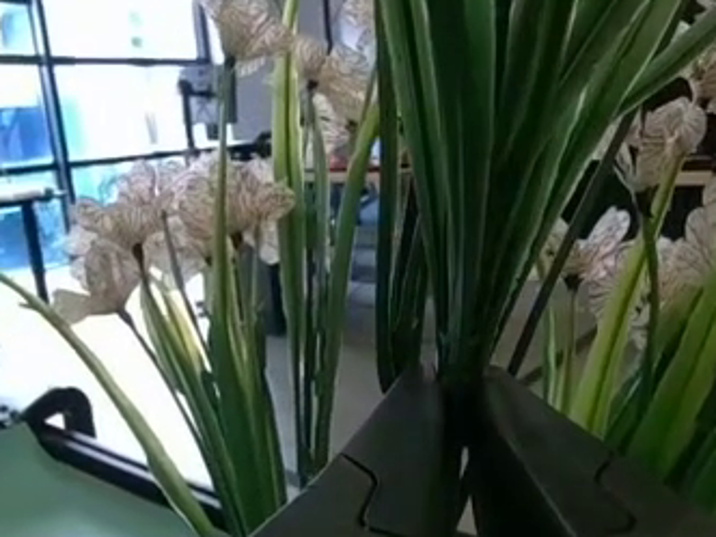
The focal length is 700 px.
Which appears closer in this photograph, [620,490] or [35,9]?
[620,490]

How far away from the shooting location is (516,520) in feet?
0.25

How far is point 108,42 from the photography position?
474.3cm

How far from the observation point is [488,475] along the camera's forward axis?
8.9 cm

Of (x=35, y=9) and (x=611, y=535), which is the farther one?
(x=35, y=9)

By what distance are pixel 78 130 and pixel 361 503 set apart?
16.495 ft

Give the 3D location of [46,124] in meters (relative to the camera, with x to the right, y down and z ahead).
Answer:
(-1.956, -0.909, 4.541)

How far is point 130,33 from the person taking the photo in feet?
15.81

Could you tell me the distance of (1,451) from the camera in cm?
64.5

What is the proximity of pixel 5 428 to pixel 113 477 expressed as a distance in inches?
7.06

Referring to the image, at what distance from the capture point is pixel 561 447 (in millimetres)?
75

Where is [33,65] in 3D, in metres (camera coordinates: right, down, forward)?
(-2.009, -1.258, 4.484)

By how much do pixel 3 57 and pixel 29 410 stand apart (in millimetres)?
4374

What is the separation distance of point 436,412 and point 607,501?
0.088 feet

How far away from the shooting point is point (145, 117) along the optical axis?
4.89 metres

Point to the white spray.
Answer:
(602, 264)

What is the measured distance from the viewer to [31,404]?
68.2cm
